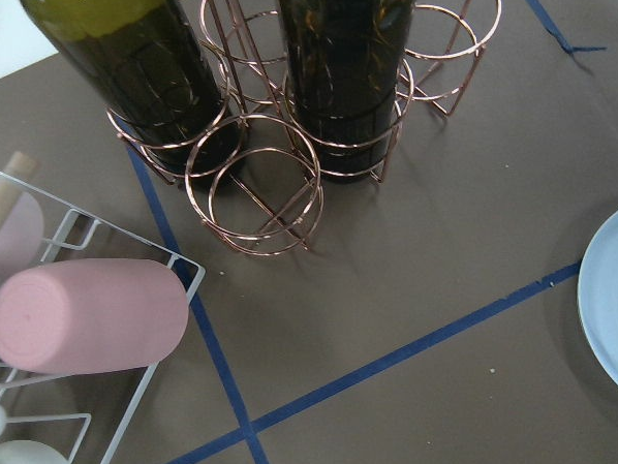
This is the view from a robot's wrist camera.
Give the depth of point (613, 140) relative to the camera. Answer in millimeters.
422 mm
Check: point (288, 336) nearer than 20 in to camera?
yep
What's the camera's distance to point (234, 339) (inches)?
15.7 in
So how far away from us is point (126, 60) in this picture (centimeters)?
26.3 cm
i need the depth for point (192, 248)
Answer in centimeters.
41.9 cm
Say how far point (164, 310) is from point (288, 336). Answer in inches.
4.6 in
